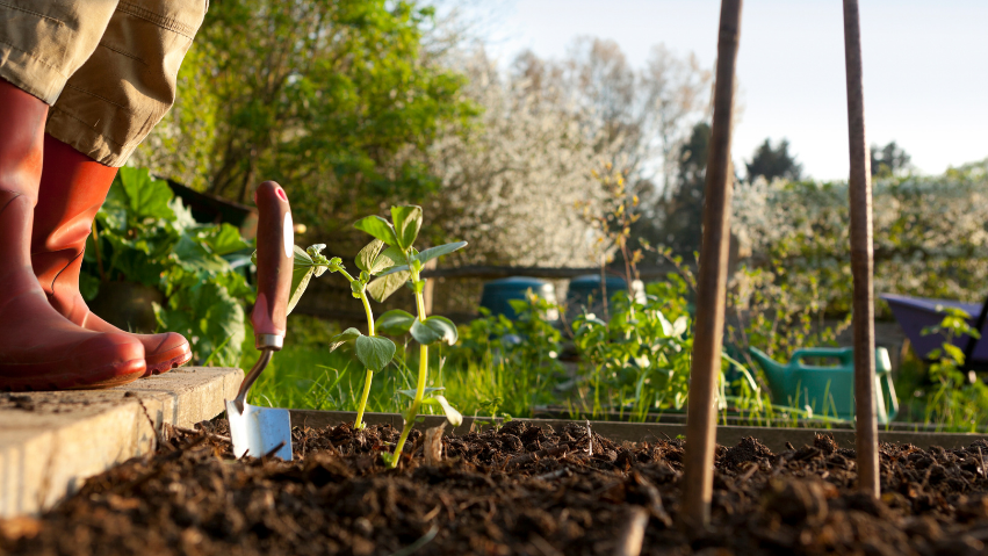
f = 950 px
Need to know how long the green seedling located at (404, 319) is before moving on.
A: 0.062 m
B: 0.119 m
C: 0.230 m
D: 0.032 m
C
What's the actual width across the red rubber boot located at (70, 242)?
A: 0.058 m
B: 0.084 m
C: 0.124 m
D: 0.039 m
C
Could you estimate how far the hand trowel is from the camera?
A: 0.260 m
B: 0.152 m
C: 0.447 m
D: 0.768 m
D
